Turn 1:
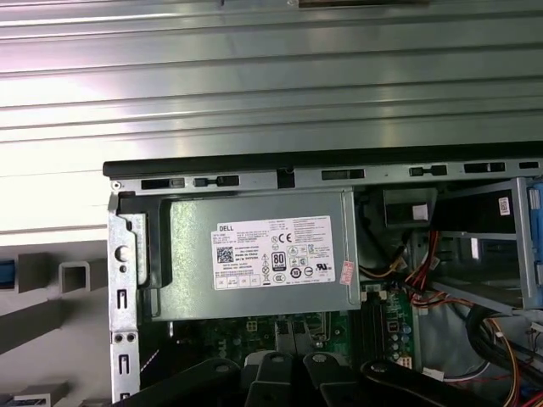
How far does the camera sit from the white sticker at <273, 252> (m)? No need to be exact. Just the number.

0.22

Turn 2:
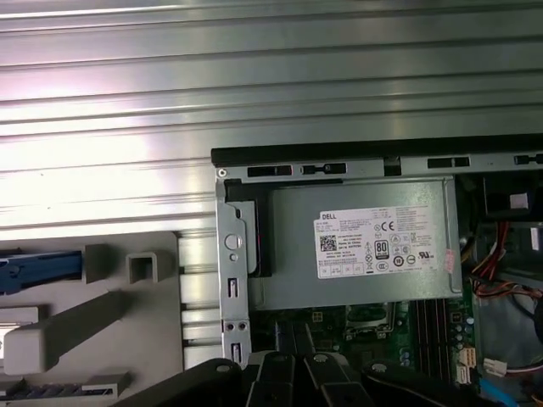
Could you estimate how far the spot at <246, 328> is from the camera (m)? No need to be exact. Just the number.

0.20

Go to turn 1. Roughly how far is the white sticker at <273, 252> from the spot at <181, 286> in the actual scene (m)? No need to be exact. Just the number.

0.06

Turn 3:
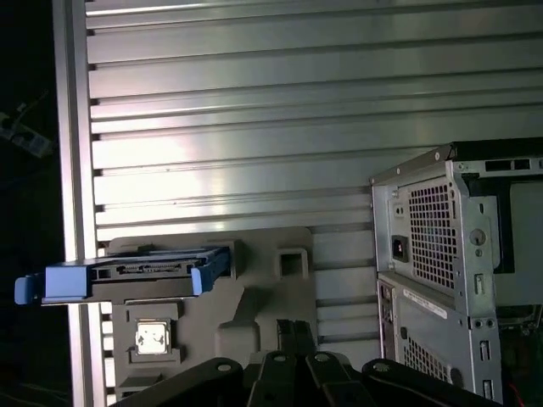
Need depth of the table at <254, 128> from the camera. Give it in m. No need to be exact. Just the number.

0.37

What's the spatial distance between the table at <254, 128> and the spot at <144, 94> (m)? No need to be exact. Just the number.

0.13

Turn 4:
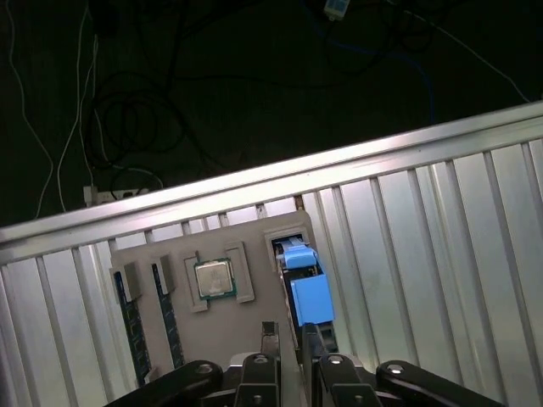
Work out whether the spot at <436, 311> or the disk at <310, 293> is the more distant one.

spot at <436, 311>

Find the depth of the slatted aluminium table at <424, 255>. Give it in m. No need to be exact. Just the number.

0.34

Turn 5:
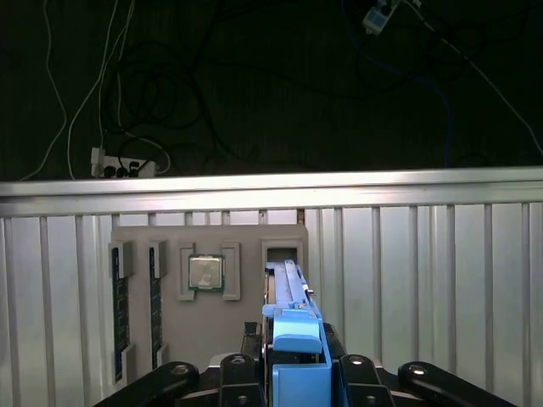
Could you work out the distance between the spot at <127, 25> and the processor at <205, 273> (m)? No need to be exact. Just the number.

1.19

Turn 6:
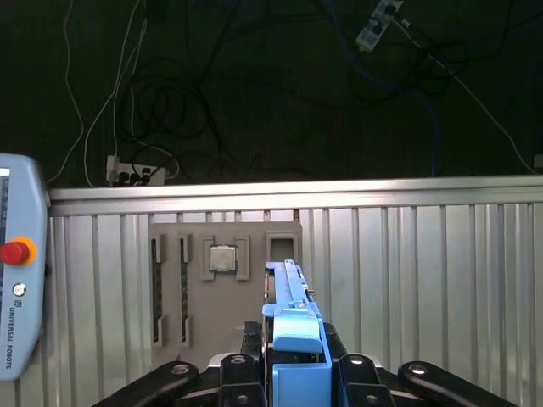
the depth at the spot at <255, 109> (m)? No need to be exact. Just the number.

1.28

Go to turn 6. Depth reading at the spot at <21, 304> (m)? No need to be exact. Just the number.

0.43

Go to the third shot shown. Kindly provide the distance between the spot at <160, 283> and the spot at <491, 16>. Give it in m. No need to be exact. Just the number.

0.44

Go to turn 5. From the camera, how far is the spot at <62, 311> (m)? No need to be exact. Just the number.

0.36

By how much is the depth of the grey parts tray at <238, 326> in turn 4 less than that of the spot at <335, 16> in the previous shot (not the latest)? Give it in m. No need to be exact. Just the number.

0.83

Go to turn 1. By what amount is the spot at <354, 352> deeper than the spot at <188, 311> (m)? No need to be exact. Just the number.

0.13

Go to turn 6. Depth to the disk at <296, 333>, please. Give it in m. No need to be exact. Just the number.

0.13

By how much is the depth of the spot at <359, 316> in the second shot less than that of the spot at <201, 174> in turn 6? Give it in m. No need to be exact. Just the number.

0.95

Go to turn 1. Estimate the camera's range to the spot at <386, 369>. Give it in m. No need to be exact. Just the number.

0.11

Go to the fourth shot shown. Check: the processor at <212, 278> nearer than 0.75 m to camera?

Yes

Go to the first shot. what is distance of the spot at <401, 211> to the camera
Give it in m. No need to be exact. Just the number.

0.22

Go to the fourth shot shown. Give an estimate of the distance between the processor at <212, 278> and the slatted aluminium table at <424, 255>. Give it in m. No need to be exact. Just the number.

0.22

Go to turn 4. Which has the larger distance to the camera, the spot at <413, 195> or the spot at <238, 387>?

spot at <413, 195>

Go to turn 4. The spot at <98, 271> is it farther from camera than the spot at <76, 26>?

No

